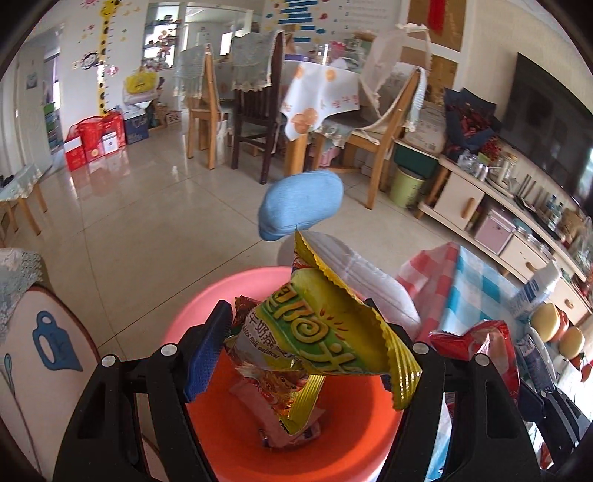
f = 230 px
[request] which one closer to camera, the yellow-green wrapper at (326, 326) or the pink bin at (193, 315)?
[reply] yellow-green wrapper
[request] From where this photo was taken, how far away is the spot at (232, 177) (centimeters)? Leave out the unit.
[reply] 141.9
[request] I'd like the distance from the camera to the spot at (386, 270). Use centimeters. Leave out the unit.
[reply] 100.1
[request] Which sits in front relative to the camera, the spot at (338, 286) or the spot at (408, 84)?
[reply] spot at (338, 286)
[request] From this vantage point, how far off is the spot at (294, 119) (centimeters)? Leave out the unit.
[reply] 102.7
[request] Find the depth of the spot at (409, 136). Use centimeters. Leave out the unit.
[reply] 123.9
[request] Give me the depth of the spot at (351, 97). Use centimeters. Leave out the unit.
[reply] 100.3
